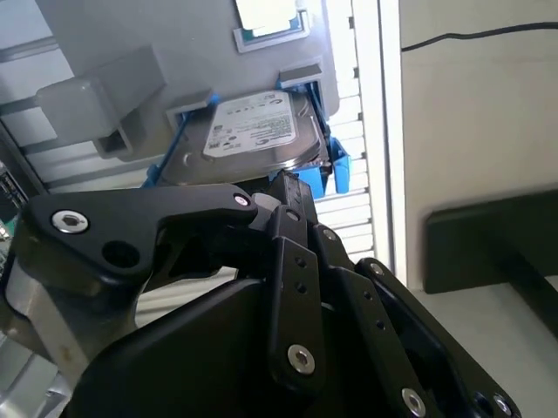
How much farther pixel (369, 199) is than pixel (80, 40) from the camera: 92 mm.
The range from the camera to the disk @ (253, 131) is 223 mm.
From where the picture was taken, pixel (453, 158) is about 1190 mm away.
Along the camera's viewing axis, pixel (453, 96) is 1073 mm out.
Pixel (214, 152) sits 207 mm from the camera.
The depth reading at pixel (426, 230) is 1317 mm.
